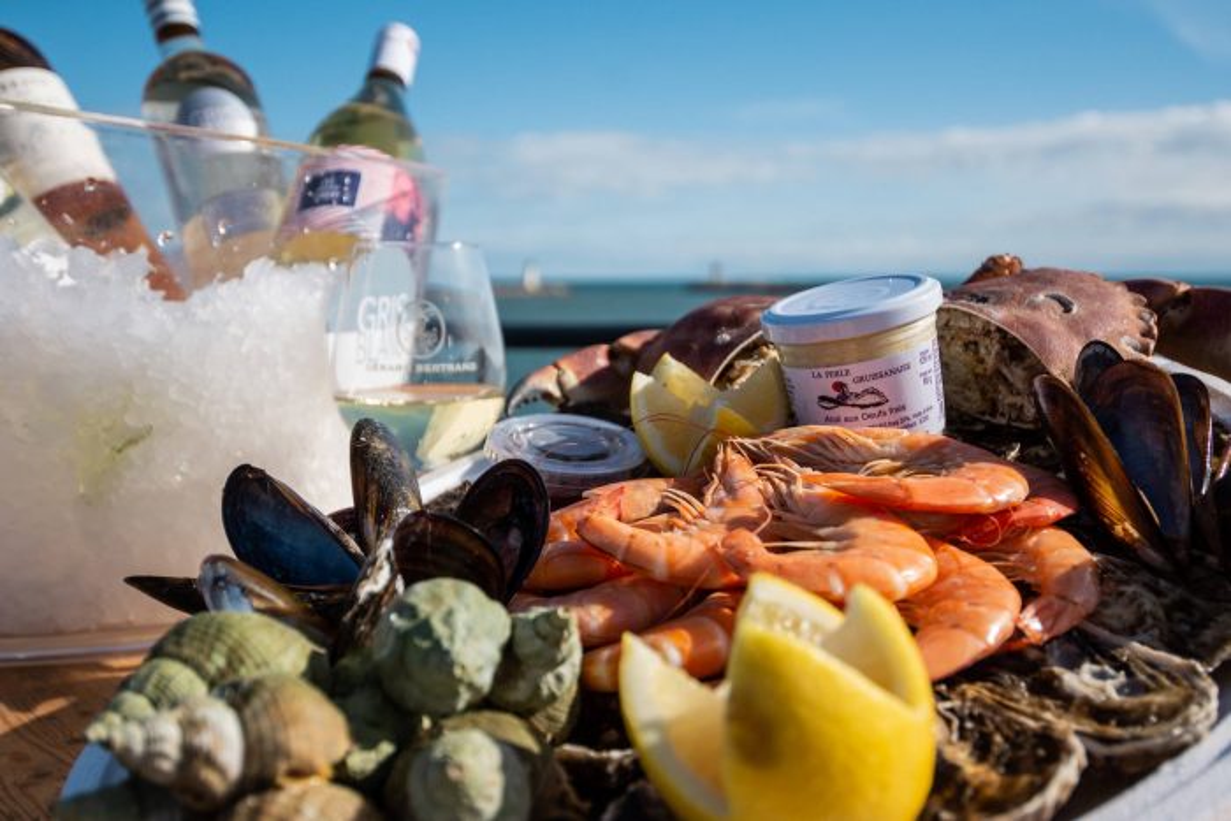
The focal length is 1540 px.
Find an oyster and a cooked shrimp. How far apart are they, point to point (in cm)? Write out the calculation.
Oyster: pixel (1108, 695), depth ≈ 47.3 cm
Cooked shrimp: pixel (897, 468), depth ≈ 59.4 cm
Gap across the image ≈ 7.7 cm
Depth gap = 59.4 - 47.3 = 12.1 cm
Distance = √(gap across the image² + depth gap²) = √(7.7² + 12.1²) = 14.3 cm
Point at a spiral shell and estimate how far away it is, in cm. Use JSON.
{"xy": [234, 741], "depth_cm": 39.2}
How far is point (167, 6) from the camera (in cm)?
84.7
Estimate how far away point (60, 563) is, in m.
0.617
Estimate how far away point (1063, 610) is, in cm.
51.4
